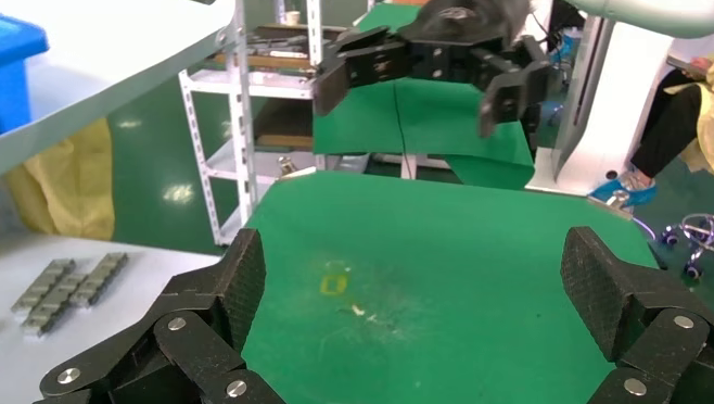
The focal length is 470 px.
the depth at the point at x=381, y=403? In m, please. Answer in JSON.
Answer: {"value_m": 0.436}
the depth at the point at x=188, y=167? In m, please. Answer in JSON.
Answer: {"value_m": 2.274}
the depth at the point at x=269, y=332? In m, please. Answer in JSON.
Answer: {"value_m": 0.504}
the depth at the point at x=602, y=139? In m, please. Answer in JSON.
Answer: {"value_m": 1.669}
